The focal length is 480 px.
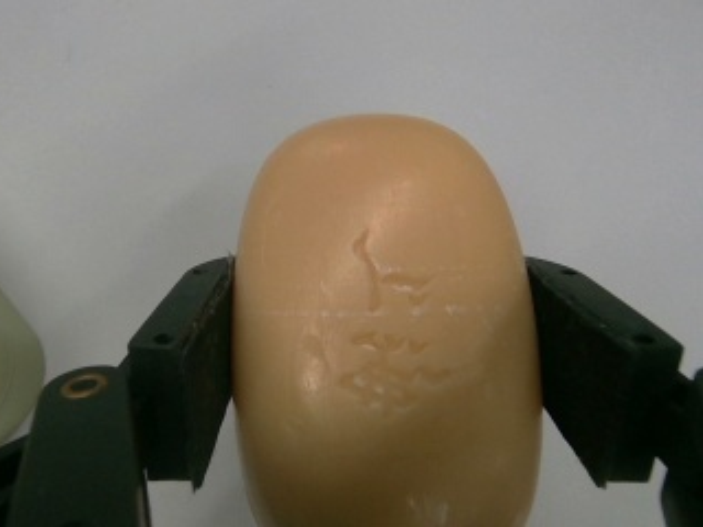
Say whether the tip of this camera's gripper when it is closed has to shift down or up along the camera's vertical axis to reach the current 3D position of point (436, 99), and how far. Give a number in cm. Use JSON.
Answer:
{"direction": "up", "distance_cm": 6.9}

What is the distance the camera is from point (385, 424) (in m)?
0.07

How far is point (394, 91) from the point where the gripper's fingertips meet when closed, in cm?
10.0

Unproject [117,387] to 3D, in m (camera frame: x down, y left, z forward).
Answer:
(0.017, 0.032, 0.063)

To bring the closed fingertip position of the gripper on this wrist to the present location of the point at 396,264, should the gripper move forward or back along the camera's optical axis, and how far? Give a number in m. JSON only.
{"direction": "back", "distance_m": 0.036}

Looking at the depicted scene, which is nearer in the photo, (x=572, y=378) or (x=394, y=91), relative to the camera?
(x=572, y=378)

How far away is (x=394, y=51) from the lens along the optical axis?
0.19 m

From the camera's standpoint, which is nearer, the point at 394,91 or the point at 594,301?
the point at 594,301

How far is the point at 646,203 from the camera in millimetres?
170

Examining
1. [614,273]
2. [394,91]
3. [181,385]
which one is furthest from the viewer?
[394,91]

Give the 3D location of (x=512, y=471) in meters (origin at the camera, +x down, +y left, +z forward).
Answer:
(0.033, -0.025, 0.077)

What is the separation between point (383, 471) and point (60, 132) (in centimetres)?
17.0

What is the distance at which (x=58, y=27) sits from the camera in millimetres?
185

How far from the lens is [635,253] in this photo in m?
0.16

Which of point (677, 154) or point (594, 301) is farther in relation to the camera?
point (677, 154)

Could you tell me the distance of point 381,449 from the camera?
0.07 metres

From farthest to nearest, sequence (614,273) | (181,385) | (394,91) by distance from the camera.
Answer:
(394,91), (614,273), (181,385)

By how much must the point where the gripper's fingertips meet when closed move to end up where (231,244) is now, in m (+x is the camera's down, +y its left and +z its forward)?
(-0.014, 0.044, 0.045)

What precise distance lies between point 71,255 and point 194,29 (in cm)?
10.2

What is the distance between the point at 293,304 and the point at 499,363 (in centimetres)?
3.5

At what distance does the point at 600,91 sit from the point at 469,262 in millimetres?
144

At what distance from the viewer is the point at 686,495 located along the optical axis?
6.5 centimetres

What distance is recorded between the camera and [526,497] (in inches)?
3.09

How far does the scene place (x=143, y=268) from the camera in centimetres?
15.5

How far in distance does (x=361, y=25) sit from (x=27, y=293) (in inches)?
6.21

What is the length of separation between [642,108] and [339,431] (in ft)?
0.58

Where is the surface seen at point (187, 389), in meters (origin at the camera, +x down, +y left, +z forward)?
(0.018, 0.024, 0.067)
